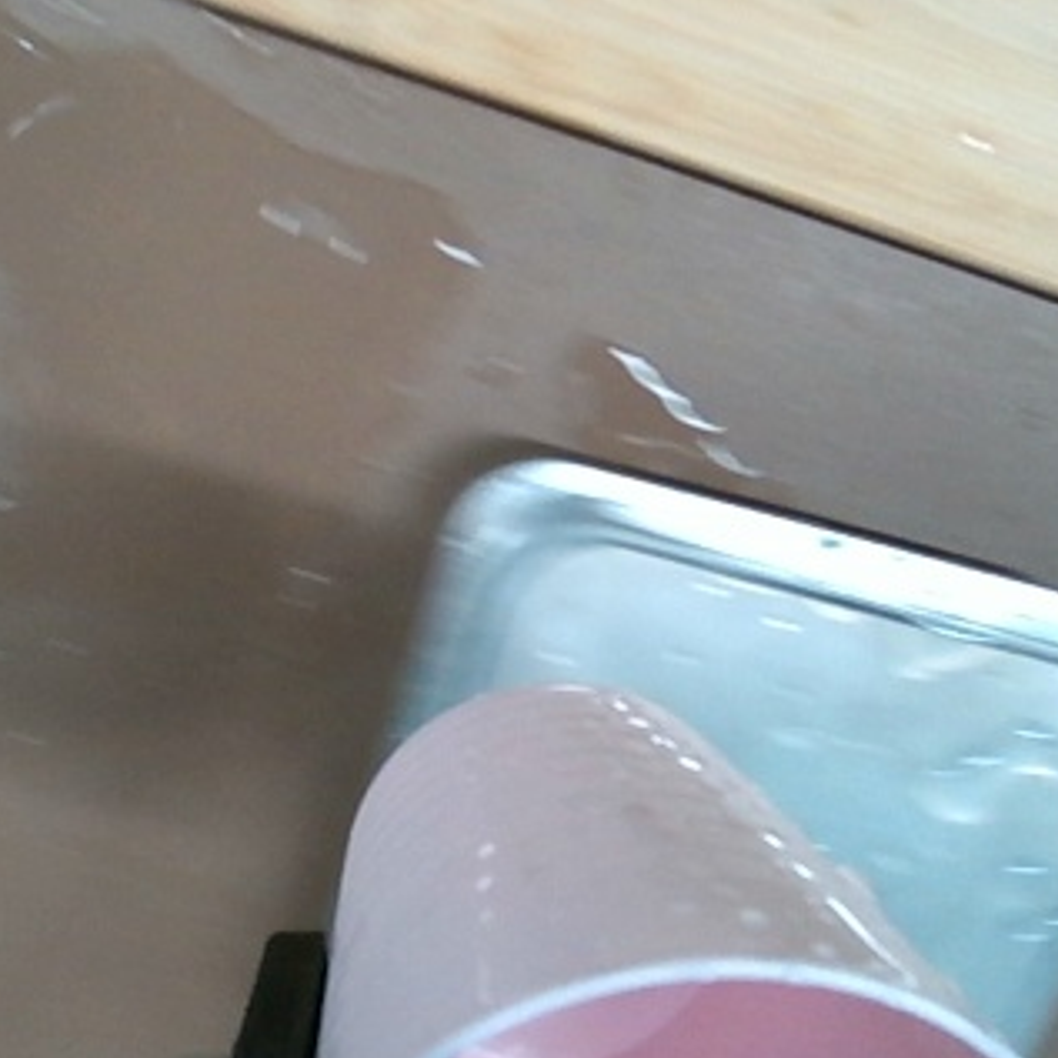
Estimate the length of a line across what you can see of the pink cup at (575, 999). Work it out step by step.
True span: about 6.5 cm
Opposite edges: (331, 978), (989, 1036)
Span in pixels = sqrt((989 - 331)^2 + (1036 - 978)^2) = 661 px
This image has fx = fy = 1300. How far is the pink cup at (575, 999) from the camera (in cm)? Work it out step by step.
Depth = focal length * true span / span in pixels = 1300 * 6.5 / 661 = 12.8 cm
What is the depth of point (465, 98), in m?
0.238
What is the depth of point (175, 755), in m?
0.283
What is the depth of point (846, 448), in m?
0.265
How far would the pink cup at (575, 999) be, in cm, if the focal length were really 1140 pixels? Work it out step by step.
Depth = focal length * true span / span in pixels = 1140 * 6.5 / 661 = 11.2 cm
